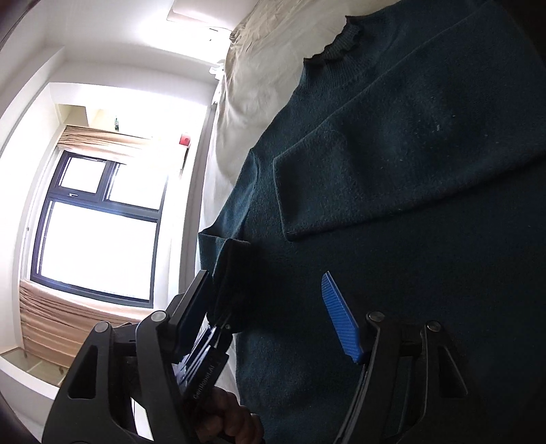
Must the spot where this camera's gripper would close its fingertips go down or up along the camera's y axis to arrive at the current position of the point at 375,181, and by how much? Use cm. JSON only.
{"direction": "up", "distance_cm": 6.3}

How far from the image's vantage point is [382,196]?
123 millimetres

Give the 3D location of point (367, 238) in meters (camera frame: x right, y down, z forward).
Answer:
(0.066, 0.013, 0.130)

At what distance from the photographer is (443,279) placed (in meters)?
0.080

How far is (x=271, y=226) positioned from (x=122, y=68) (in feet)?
7.742

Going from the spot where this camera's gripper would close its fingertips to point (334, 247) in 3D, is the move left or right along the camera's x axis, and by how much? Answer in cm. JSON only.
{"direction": "right", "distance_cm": 4.9}

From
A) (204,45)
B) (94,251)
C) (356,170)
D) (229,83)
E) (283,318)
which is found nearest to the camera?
(356,170)

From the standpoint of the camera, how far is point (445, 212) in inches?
3.32

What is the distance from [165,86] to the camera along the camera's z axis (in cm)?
156.5

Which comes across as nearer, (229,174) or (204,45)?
(229,174)

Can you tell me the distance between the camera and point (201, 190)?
4.628 feet

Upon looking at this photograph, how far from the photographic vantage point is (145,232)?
2122mm

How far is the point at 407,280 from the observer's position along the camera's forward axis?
99mm

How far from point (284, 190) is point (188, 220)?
1226mm

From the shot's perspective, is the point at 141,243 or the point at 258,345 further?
the point at 141,243

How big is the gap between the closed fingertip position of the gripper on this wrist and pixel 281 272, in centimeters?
7.5

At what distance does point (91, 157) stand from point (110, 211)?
32.13 inches

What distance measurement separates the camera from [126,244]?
1958 mm

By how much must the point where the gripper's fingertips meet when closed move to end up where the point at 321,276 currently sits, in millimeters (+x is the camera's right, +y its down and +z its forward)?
(42, 9, 30)

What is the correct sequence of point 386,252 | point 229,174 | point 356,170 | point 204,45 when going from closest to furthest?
point 386,252 → point 356,170 → point 229,174 → point 204,45

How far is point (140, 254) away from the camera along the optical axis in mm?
2019

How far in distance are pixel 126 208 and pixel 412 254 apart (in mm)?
2603

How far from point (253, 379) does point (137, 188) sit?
8.369ft

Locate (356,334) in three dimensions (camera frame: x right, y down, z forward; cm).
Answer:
(3.5, 4.6, 7.0)

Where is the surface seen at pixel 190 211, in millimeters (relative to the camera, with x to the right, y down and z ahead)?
(-511, -49, 1335)

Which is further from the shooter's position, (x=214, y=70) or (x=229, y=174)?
(x=214, y=70)

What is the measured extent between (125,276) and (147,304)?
38.1cm
